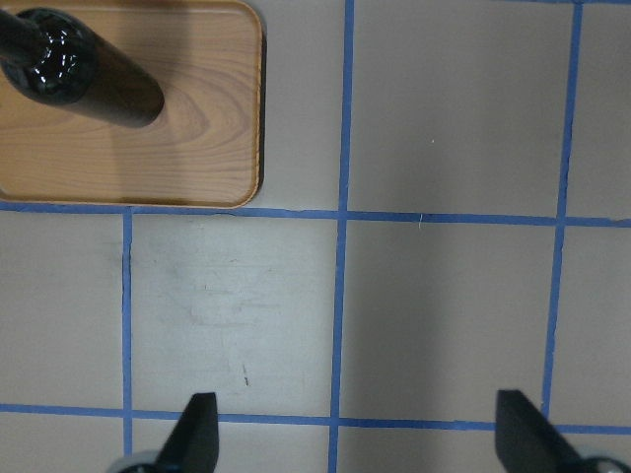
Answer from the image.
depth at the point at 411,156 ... 50.1 centimeters
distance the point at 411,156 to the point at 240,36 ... 22.6 centimeters
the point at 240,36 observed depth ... 49.2 centimeters
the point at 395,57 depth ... 49.2 centimeters
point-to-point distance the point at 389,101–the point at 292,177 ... 13.5 centimeters
